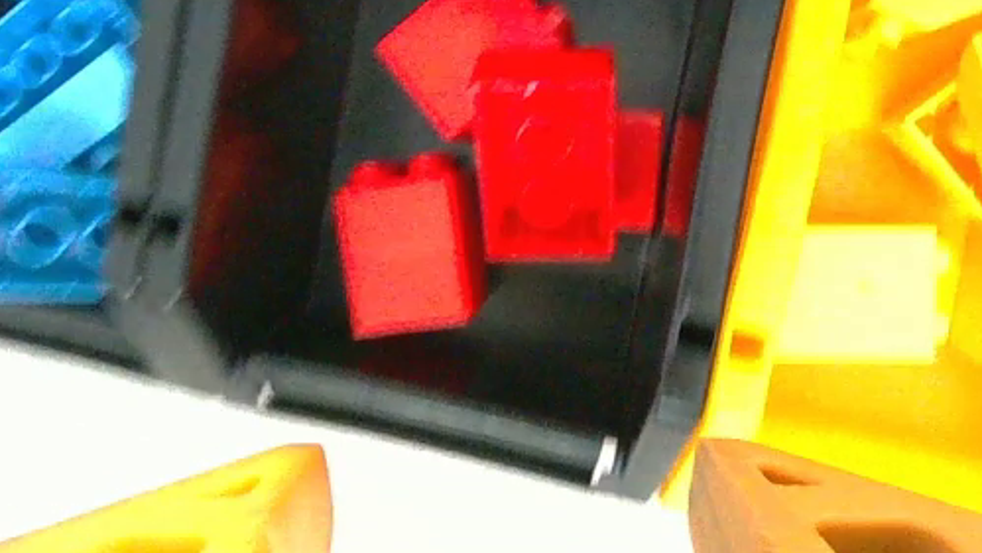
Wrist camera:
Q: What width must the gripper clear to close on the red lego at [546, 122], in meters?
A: 0.032
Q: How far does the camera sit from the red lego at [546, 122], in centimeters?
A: 18.2
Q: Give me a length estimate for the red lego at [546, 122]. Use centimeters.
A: 5.0
